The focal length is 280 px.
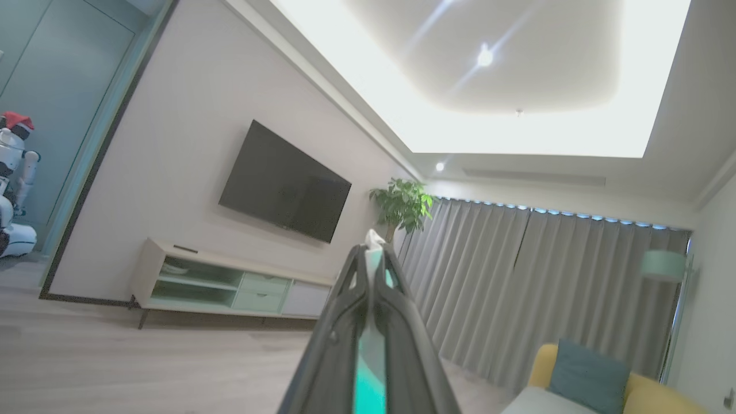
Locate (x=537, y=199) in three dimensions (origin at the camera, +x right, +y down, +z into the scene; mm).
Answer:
(1978, -368, 3279)

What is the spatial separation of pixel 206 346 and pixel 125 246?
0.84m

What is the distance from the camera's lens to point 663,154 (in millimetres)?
2176

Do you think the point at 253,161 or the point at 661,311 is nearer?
the point at 253,161

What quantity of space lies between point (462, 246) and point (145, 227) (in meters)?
3.25

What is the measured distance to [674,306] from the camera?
7.906 feet

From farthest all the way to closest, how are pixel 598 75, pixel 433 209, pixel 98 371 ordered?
pixel 433 209 → pixel 598 75 → pixel 98 371

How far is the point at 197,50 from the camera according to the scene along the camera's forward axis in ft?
6.11

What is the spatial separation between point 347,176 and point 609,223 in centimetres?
276.2

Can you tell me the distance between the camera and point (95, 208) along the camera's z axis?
1.65m

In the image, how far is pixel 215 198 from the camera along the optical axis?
213.5 cm

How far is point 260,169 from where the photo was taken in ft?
7.41

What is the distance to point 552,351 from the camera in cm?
220.9

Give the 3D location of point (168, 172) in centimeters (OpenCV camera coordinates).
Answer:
(-134.9, -39.6, 188.5)

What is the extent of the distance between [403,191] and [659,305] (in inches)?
105.36

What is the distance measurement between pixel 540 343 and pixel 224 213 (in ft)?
10.75

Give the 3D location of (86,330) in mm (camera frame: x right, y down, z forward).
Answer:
(-1482, 524, 1427)

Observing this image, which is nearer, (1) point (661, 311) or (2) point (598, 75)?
(2) point (598, 75)

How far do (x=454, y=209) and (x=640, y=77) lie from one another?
2.38 m

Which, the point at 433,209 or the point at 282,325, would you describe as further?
the point at 433,209

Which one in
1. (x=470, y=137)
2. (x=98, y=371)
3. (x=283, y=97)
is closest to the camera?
(x=98, y=371)

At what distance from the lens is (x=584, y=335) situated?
8.973 ft

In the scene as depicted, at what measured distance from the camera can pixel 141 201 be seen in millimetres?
1814
